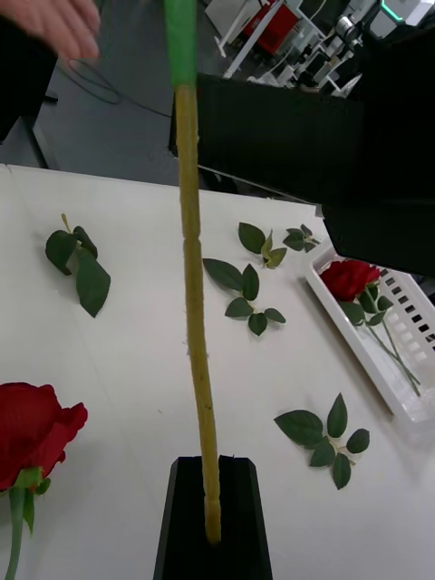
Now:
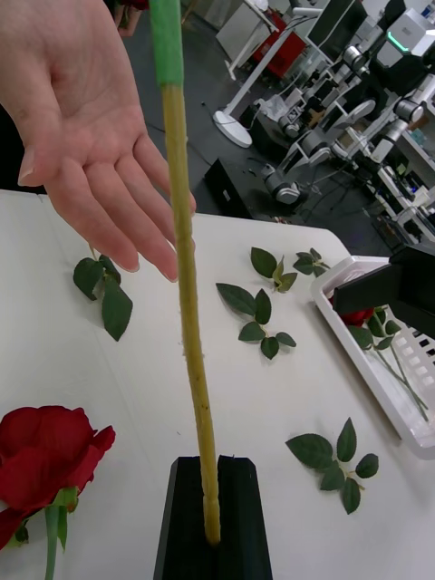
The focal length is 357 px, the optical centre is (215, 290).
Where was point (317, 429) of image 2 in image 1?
[307, 405]
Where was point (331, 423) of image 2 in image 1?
[321, 399]
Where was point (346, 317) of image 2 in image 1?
[337, 293]
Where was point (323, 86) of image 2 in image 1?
[315, 60]
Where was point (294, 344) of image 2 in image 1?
[283, 320]
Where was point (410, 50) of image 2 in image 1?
[404, 19]
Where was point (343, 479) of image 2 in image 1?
[334, 455]
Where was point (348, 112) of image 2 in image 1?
[340, 87]
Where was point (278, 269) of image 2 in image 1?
[267, 244]
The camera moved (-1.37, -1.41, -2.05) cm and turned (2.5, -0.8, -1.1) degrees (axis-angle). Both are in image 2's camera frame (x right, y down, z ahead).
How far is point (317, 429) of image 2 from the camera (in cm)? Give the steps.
Same point in image 1: (307, 405)
Lens distortion: small
With the camera's turn undone = (307, 405) rotated by (-2.5, 0.8, 1.1) degrees = (311, 425)
Shift in x = 311 - 317 = -6 px, too small to triangulate
Estimated depth ≈ 51.1 cm
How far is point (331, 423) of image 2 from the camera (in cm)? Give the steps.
Same point in image 1: (321, 399)
Lens distortion: small
With the camera's turn undone = (321, 399) rotated by (-2.5, 0.8, 1.1) degrees = (326, 419)
Shift in x = 326 - 331 = -5 px, too small to triangulate
Estimated depth ≈ 53.8 cm
